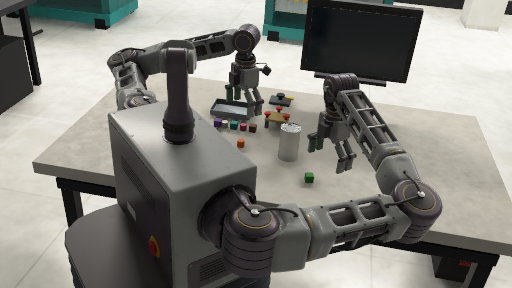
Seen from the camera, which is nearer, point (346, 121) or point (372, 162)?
point (372, 162)

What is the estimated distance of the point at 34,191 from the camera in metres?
2.748

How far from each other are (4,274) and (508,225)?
2.133 m

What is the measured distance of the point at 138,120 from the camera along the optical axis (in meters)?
1.048

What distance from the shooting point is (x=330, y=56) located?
212.5 centimetres

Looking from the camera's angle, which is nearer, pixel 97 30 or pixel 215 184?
pixel 215 184

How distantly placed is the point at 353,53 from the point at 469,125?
624 millimetres

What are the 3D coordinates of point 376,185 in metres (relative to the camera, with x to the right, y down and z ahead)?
(0.434, 0.149, 1.715)

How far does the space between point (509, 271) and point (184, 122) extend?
2175mm

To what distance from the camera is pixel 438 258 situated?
2.346m

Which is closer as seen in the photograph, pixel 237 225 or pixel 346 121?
pixel 237 225

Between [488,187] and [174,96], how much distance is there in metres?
1.329

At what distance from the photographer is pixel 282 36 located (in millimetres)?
5105

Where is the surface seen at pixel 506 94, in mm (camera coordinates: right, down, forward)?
(2274, -449, 4325)

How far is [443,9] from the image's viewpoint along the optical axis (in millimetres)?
6703

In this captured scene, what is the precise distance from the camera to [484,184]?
1.761 meters

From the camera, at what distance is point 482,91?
4350 millimetres

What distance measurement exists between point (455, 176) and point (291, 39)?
3.695 meters

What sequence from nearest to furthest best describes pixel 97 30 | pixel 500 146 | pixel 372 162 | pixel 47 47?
pixel 372 162, pixel 500 146, pixel 47 47, pixel 97 30

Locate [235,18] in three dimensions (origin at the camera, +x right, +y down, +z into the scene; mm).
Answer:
(-248, -1520, 5771)

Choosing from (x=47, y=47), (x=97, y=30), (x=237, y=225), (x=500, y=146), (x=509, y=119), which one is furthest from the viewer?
(x=97, y=30)

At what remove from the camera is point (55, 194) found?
2736mm

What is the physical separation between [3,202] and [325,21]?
199.8 centimetres
